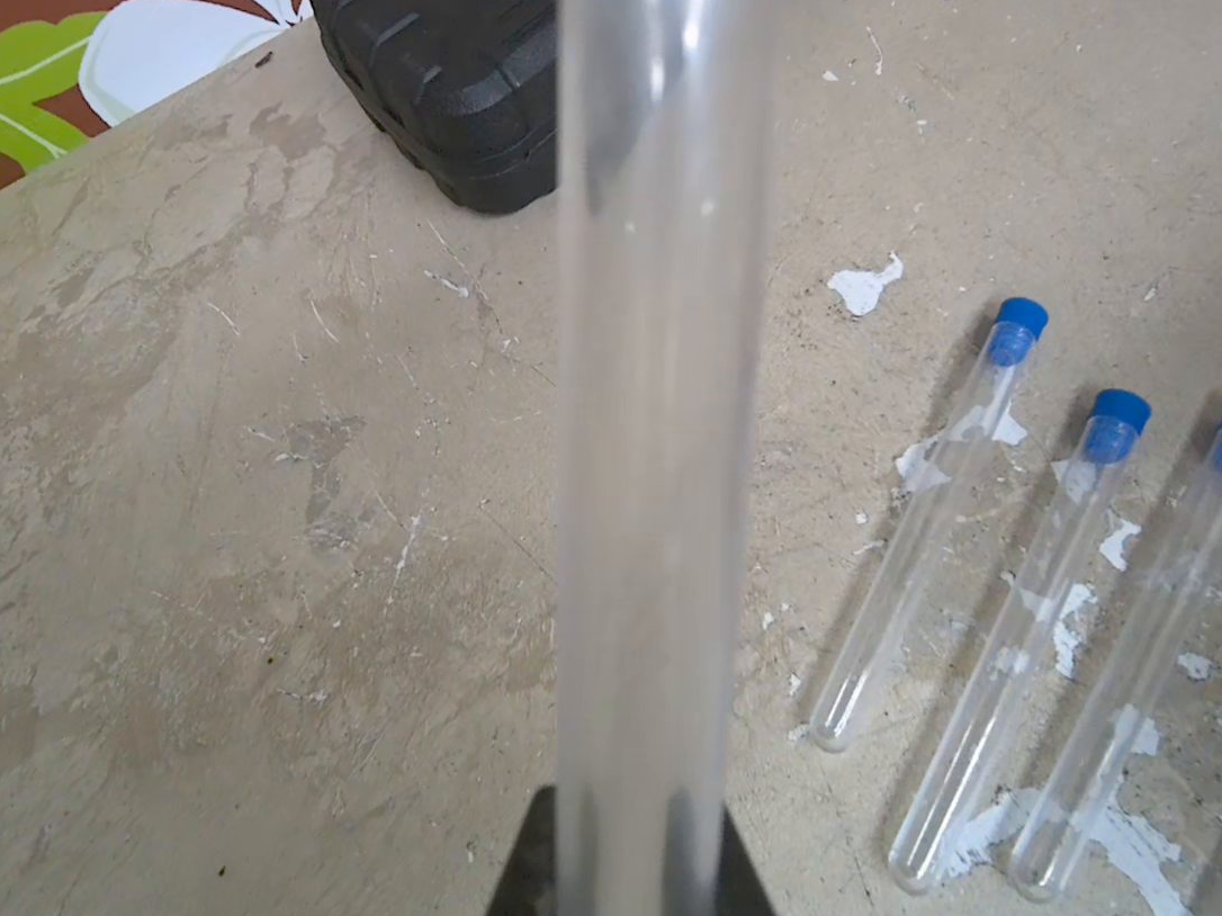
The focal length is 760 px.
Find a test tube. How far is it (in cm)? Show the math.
Pixel: (1015, 647)
Edges: (909, 890), (1131, 393)
Size in pixels = sqrt((1131 - 909)**2 + (890 - 393)**2) = 544 px
Actual size ~ 16.0 cm
Depth = focal length * actual size / size in pixels = 760 * 16.0 / 544 = 22.4 cm
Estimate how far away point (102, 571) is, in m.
0.294
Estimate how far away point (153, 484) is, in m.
0.308
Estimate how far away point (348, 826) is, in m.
0.240
